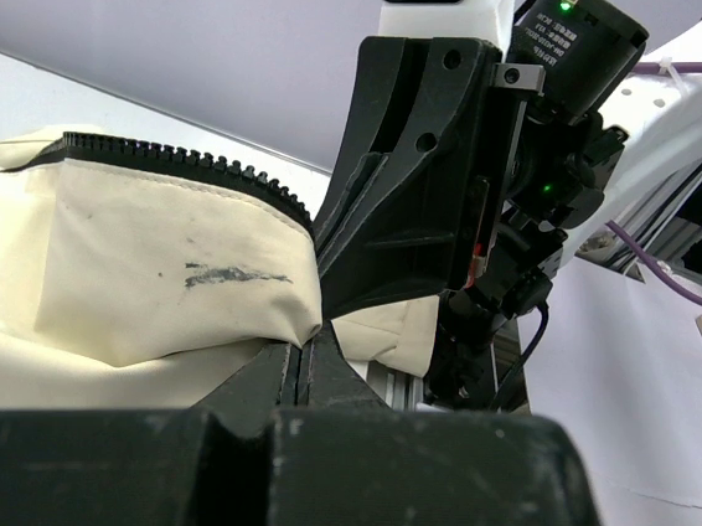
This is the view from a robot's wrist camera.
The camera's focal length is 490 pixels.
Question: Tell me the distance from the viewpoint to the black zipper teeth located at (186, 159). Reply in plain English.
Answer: Its depth is about 118 millimetres.

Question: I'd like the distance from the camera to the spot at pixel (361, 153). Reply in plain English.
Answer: Approximately 194 millimetres.

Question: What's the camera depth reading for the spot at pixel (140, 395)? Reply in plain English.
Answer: I'd estimate 118 millimetres.

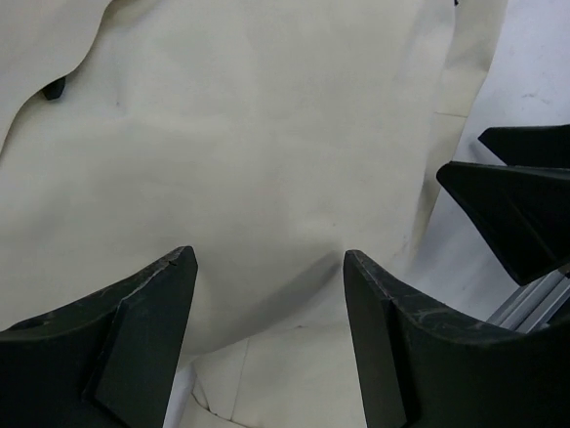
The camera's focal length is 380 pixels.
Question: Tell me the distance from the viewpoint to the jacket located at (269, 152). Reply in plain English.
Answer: Its depth is about 173 millimetres.

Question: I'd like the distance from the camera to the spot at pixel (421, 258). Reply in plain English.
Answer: Approximately 296 millimetres.

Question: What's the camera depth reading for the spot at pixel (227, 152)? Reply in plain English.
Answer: I'd estimate 167 millimetres.

